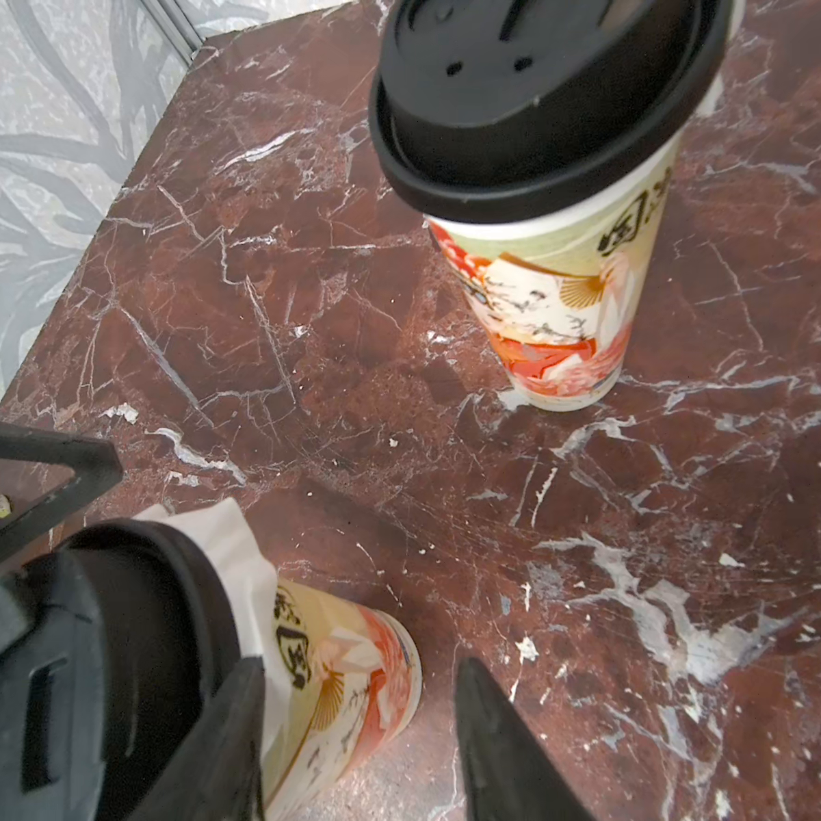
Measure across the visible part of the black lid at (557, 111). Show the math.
Physical size ≈ 8.2 cm
Opposite edges: (371, 111), (692, 111)
Size in pixels = 692 - 371 = 321 px
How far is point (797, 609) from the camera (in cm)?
18.8
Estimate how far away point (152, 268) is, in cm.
48.7
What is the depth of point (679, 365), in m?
0.24
